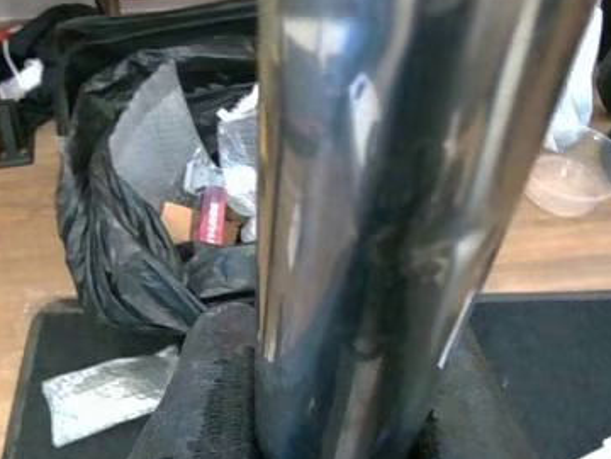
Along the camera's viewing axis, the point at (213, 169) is 85.0 cm out.
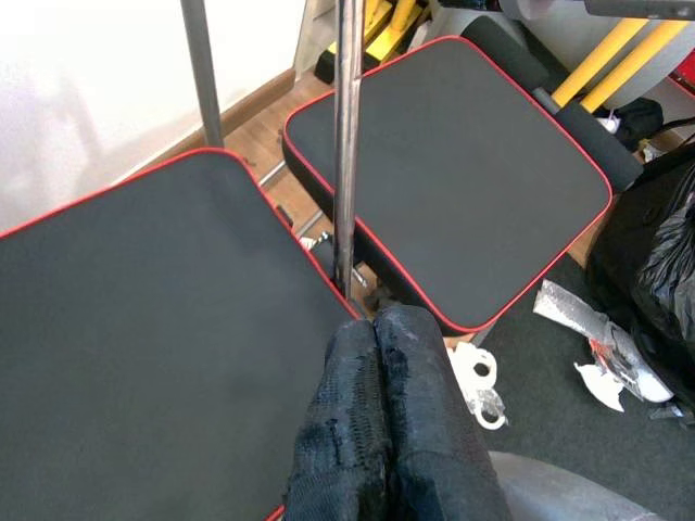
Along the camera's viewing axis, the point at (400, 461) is 6.2 cm out.
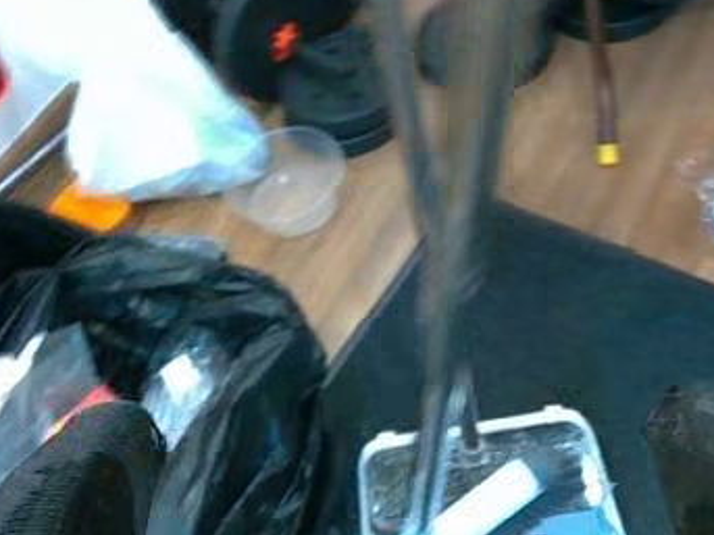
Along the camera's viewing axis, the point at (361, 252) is 106.2 cm out.
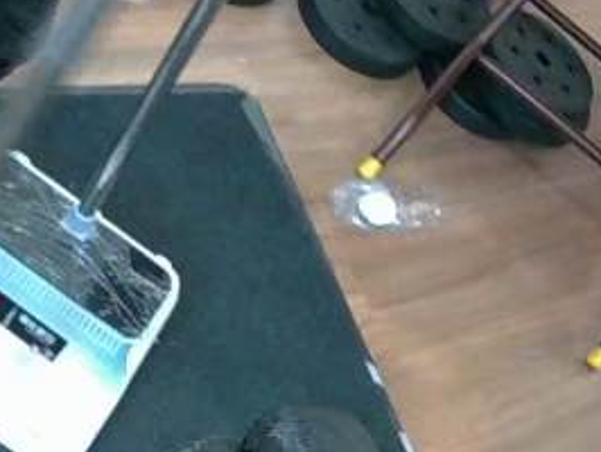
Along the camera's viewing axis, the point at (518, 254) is 127.8 cm out.
